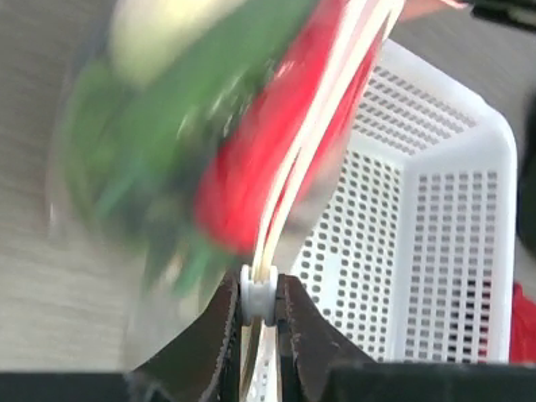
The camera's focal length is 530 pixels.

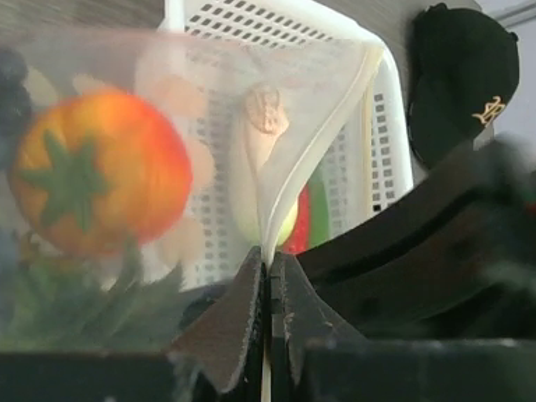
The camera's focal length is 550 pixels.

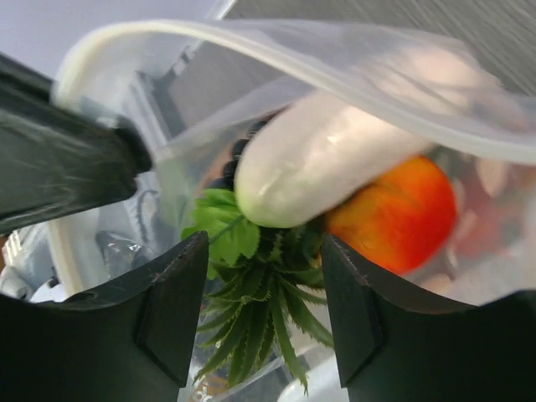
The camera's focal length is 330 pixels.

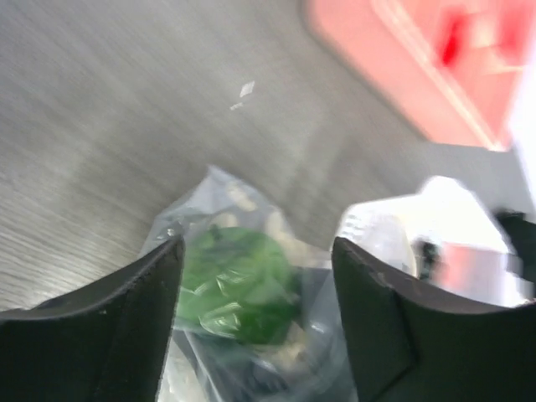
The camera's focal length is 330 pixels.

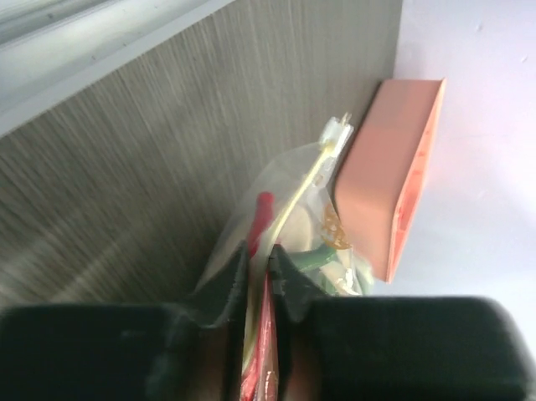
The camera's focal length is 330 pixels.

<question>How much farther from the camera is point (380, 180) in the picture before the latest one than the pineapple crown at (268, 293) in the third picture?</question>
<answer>23.3 cm</answer>
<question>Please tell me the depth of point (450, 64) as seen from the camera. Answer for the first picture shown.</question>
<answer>approximately 64.1 cm</answer>
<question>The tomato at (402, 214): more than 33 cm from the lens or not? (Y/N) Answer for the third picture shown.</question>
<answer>N</answer>
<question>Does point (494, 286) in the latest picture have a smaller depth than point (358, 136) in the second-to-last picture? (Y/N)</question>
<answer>N</answer>
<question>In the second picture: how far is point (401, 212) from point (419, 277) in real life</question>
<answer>approximately 2.7 cm</answer>
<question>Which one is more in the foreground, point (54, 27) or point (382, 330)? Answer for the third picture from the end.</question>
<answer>point (382, 330)</answer>
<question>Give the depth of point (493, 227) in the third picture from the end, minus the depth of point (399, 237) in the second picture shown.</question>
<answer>8.1 cm</answer>
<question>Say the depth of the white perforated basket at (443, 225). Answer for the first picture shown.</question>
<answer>approximately 52.5 cm</answer>
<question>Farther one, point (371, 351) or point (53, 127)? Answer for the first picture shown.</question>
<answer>point (371, 351)</answer>
